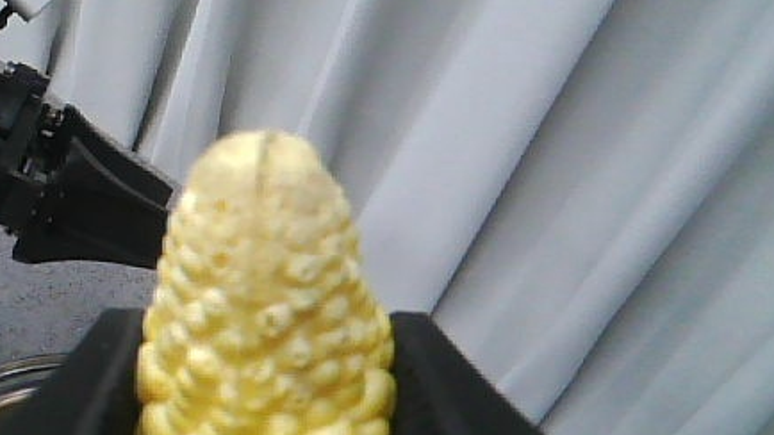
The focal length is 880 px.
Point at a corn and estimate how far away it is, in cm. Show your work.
Position in the image: (266, 389)
Edges: (138, 371), (387, 371)
Span in pixels = 387 - 138 = 249 px
True span ~ 3.0 cm
Depth = focal length * true span / span in pixels = 880 * 3.0 / 249 = 10.6 cm
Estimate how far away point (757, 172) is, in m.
0.583
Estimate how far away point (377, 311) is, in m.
0.113
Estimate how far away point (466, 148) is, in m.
0.675
